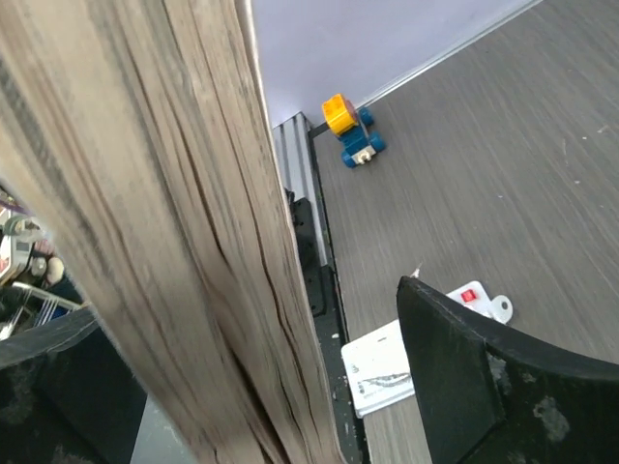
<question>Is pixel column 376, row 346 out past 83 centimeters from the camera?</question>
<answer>No</answer>
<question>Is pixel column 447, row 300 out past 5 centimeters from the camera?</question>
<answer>Yes</answer>
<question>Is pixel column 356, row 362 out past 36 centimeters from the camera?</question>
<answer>Yes</answer>
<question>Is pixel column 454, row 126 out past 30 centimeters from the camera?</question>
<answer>Yes</answer>
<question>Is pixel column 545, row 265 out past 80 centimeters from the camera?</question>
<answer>No</answer>
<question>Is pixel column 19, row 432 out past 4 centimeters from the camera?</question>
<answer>Yes</answer>
